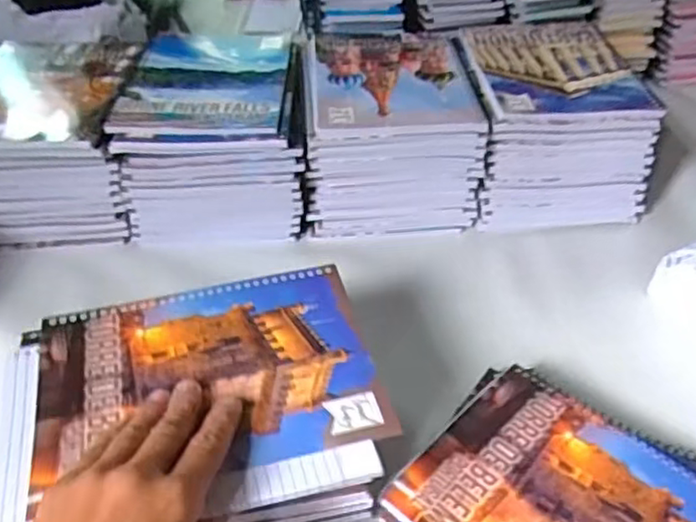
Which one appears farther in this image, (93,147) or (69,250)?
(69,250)

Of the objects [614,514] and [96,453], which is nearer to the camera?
[96,453]

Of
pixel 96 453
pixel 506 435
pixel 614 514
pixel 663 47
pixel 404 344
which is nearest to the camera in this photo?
pixel 96 453

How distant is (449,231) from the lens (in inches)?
25.33

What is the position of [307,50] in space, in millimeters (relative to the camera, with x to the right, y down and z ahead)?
(-41, -214, 681)

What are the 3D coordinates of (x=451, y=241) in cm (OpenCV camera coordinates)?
(9.8, -1.9, 63.2)

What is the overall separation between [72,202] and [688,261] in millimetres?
525

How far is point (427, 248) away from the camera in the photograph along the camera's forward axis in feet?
2.05

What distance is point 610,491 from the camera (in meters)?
0.40

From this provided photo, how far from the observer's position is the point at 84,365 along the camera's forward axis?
40.6 centimetres

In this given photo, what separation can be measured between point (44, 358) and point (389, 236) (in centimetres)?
33.1

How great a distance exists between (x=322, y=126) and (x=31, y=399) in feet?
1.02

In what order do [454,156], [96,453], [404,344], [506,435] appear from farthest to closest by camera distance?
1. [454,156]
2. [404,344]
3. [506,435]
4. [96,453]

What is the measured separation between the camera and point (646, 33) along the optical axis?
0.80m

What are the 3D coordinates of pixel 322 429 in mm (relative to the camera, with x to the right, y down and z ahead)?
(-14, 94, 372)

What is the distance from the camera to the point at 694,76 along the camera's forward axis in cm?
85.1

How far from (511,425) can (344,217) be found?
26.0cm

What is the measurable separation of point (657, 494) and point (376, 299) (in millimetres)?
253

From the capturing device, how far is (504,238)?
25.10 inches

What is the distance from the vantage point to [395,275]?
589 millimetres

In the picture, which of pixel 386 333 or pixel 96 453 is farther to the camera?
pixel 386 333

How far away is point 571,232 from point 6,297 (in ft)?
1.70

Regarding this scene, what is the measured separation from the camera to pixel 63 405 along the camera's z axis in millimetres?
385
